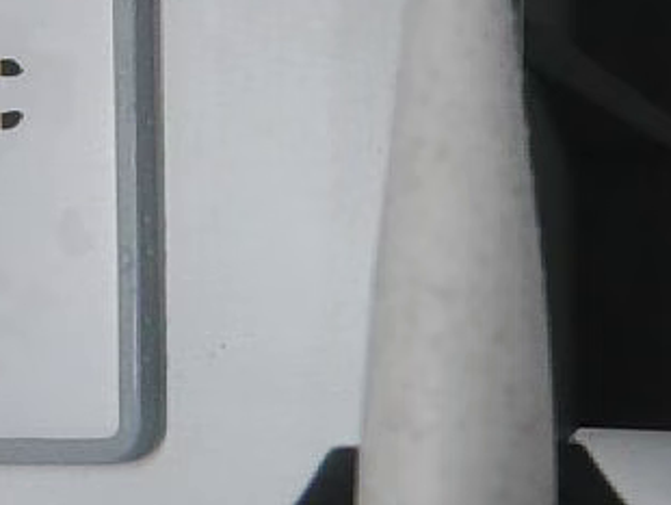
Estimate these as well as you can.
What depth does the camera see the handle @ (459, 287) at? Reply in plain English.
The depth of the handle @ (459, 287) is 9.7 centimetres.
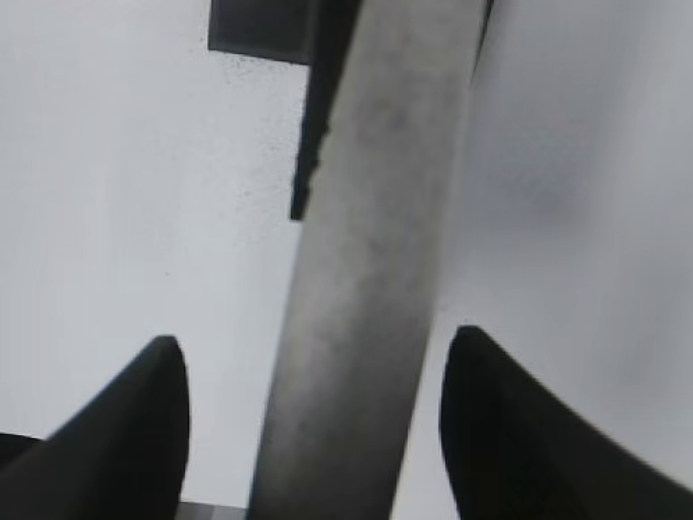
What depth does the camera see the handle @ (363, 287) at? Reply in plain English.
The depth of the handle @ (363, 287) is 7.4 centimetres.
